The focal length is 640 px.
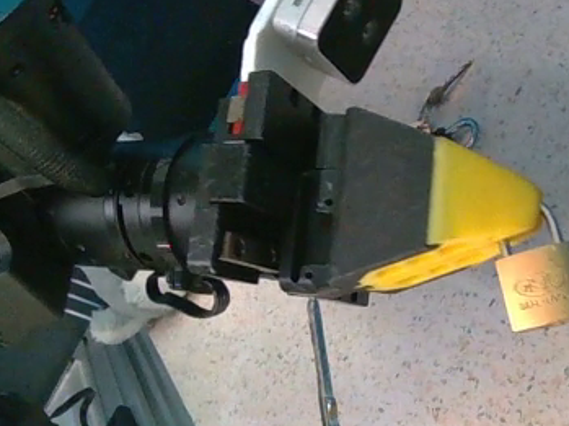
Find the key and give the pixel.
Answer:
[323, 374]

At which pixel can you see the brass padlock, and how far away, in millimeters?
(543,286), 192 millimeters

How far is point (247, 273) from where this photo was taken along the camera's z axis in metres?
0.22

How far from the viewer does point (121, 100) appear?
257mm

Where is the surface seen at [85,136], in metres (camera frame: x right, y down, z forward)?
(-0.072, -0.028, 0.241)

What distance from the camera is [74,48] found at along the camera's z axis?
0.23m

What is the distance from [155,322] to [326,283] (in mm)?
442

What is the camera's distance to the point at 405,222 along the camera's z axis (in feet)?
0.65

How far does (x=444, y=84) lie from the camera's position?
1.319 ft

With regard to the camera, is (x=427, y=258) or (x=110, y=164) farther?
(x=110, y=164)

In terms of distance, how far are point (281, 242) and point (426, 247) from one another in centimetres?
5.3

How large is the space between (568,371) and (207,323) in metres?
0.33

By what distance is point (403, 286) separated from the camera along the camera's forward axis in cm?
23.3

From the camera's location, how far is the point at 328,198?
0.22 metres

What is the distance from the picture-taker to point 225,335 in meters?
0.50

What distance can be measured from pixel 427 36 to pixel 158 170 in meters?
0.27

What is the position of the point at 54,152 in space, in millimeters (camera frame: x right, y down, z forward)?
(-81, -21, 235)

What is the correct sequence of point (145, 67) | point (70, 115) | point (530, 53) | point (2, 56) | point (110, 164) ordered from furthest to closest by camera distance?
1. point (145, 67)
2. point (530, 53)
3. point (110, 164)
4. point (70, 115)
5. point (2, 56)

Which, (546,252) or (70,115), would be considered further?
(70,115)
